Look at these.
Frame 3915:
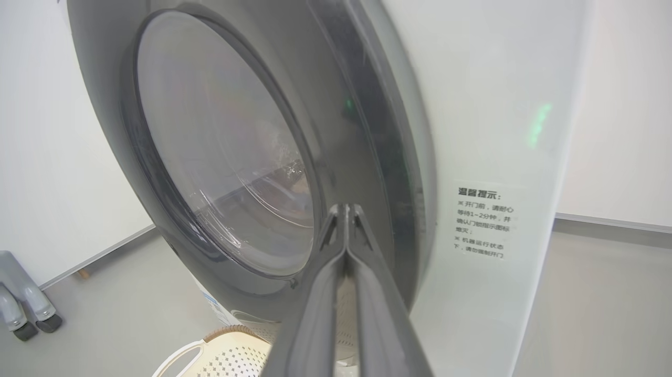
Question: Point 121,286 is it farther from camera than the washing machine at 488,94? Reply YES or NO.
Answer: YES

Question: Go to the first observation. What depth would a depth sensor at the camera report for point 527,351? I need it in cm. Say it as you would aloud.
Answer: forty-eight centimetres

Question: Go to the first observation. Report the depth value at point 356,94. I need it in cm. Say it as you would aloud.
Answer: thirteen centimetres

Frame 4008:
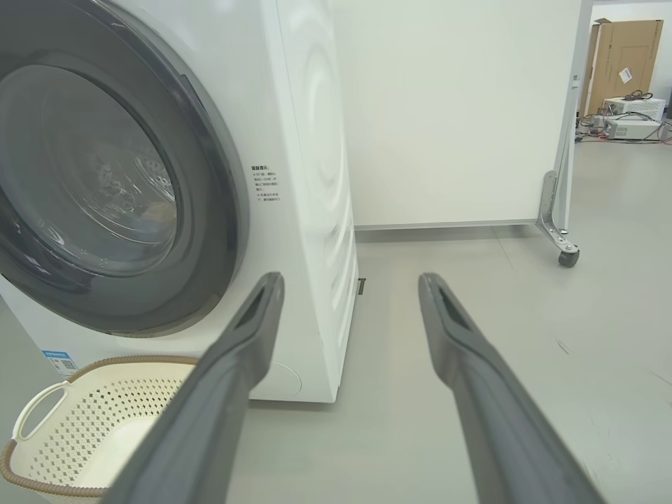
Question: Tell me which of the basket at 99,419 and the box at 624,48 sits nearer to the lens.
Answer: the basket

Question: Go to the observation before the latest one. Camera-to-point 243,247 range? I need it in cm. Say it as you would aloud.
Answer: thirty-seven centimetres

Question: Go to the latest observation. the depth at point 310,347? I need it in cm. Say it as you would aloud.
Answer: fifty-six centimetres

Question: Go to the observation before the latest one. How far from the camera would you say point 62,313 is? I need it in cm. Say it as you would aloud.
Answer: eighty centimetres

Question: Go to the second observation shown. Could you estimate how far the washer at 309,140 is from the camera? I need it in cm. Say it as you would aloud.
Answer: fifty centimetres

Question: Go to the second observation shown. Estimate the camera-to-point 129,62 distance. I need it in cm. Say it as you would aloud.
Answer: thirty-five centimetres

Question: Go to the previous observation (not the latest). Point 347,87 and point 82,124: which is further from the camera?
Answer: point 82,124

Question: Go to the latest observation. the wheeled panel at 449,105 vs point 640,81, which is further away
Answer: point 640,81

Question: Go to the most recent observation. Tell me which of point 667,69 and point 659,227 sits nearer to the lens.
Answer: point 659,227

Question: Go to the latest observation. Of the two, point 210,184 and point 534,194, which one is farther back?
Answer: point 534,194

